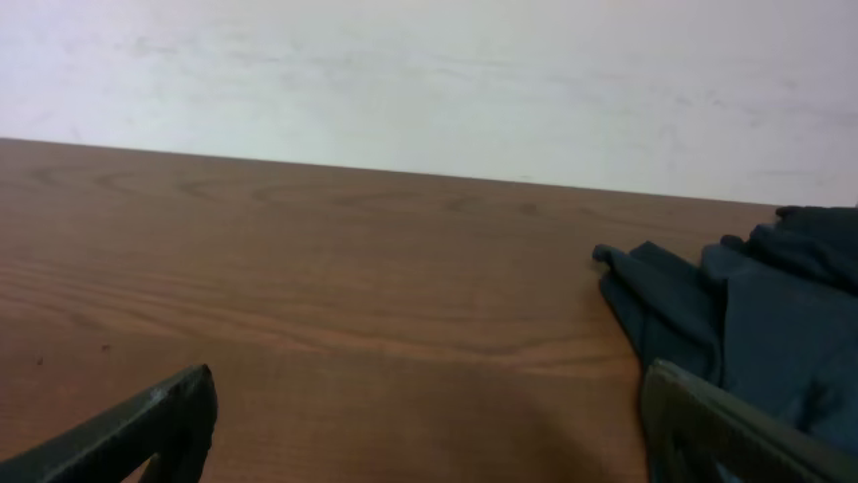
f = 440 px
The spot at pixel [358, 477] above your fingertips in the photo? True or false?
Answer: False.
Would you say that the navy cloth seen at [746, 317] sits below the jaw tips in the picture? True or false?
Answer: False.
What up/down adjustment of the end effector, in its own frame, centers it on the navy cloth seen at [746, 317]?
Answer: 11.0 cm down.
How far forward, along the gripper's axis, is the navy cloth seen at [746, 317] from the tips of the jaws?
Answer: About 19.2 cm.
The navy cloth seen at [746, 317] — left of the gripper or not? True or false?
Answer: false
